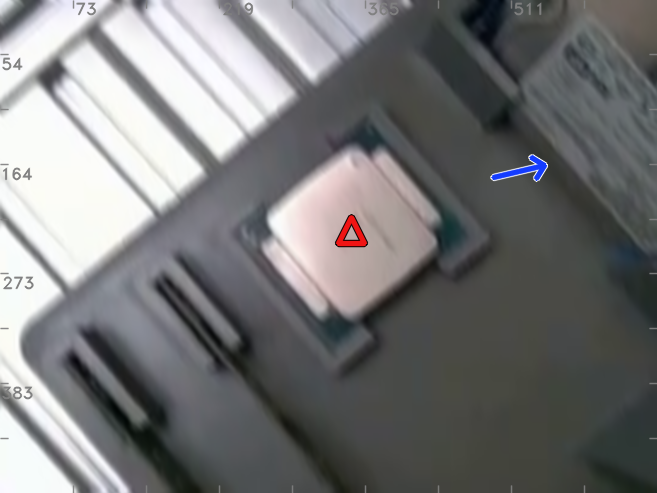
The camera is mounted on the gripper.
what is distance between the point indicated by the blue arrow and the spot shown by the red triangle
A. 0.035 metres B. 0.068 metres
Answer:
B
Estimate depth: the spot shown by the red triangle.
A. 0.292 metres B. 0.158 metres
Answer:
A
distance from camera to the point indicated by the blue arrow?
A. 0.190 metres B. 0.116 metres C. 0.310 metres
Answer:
C
